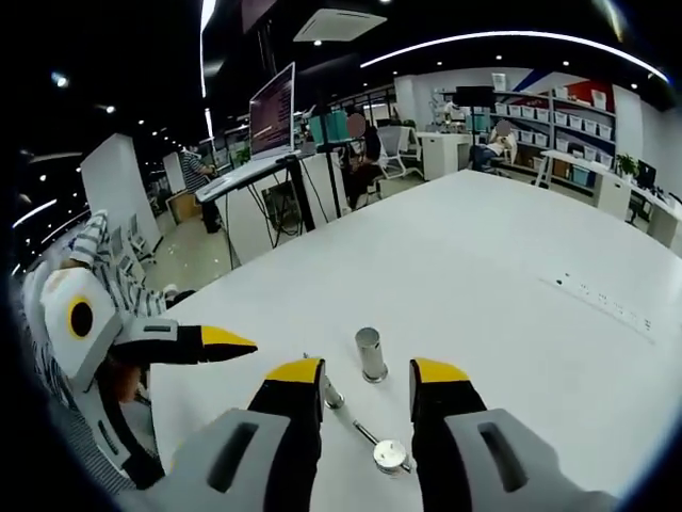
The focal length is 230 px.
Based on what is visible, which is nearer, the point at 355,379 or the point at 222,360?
the point at 222,360

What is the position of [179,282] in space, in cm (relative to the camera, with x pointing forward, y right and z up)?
(188.7, -188.8, -22.9)

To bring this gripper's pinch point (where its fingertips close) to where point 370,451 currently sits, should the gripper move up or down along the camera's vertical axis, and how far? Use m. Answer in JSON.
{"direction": "down", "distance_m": 0.097}

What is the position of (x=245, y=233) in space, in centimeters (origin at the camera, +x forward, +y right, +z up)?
(175.6, -92.9, 23.7)

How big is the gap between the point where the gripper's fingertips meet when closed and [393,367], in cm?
10.1

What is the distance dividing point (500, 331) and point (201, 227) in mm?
4246

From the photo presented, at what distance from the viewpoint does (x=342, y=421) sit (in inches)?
6.53

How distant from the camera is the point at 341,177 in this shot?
2.040m

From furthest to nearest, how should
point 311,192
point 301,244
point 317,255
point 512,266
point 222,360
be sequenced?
point 311,192
point 301,244
point 317,255
point 512,266
point 222,360

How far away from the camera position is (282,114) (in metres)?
0.455

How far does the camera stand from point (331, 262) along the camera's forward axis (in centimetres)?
38.6

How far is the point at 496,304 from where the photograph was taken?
24.7 centimetres

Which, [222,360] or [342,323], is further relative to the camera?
[342,323]

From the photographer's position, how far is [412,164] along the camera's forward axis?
130.92 inches

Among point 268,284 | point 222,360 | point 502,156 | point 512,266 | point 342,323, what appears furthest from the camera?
point 502,156

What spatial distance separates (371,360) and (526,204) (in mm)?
621

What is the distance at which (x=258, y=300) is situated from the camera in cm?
32.9

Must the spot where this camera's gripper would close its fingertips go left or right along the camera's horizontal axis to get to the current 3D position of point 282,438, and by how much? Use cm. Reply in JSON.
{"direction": "left", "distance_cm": 2.5}

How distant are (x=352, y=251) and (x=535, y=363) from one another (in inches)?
13.37

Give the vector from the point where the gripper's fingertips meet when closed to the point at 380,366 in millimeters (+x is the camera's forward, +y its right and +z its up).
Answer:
(64, 20, -34)

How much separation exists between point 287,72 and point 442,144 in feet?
9.751

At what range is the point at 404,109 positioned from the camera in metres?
4.742

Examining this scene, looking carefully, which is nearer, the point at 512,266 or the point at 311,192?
the point at 512,266

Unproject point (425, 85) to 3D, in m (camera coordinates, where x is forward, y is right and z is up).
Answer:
(4.235, 1.791, 4.425)

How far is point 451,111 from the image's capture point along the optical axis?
3.395 metres

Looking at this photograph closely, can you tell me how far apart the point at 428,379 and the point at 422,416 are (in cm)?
2.0

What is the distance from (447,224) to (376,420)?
0.396 m
